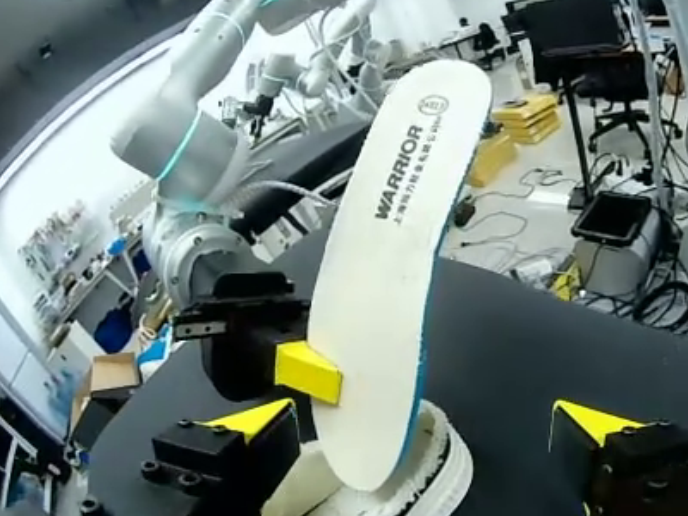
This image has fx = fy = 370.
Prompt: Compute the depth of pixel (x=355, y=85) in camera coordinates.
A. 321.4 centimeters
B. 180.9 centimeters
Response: B. 180.9 centimeters

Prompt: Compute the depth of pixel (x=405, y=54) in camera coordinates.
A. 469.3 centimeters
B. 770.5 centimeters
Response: A. 469.3 centimeters

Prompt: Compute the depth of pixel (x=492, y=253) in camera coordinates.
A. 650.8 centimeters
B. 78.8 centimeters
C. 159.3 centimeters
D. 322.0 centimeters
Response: C. 159.3 centimeters

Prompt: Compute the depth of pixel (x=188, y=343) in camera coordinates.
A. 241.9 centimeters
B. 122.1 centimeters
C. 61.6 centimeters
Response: C. 61.6 centimeters

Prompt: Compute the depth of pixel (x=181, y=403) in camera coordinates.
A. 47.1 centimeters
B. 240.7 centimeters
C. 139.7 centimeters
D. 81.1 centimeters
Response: A. 47.1 centimeters

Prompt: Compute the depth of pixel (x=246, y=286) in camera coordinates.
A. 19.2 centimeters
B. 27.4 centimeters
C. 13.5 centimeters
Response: B. 27.4 centimeters

